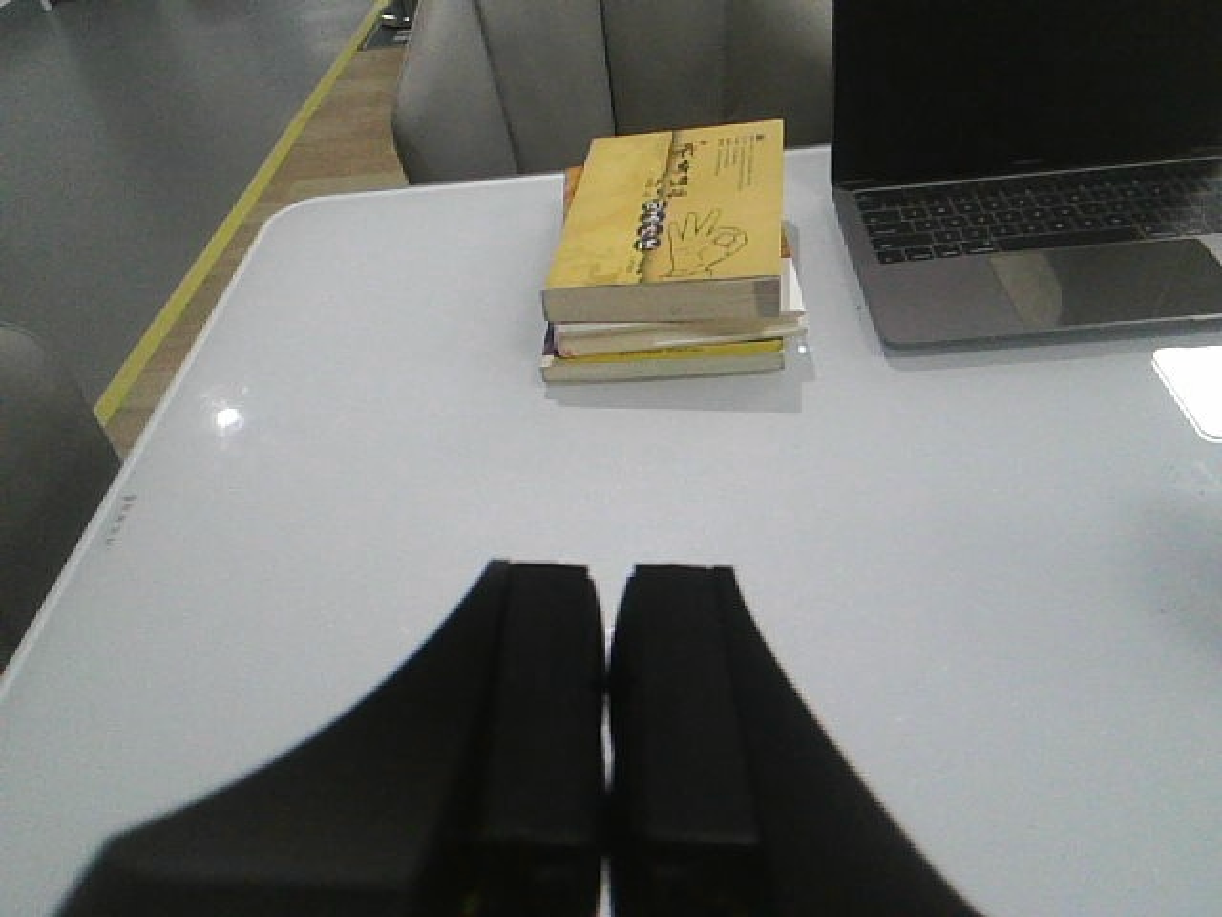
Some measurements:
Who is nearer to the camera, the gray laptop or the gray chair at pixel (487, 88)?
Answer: gray laptop
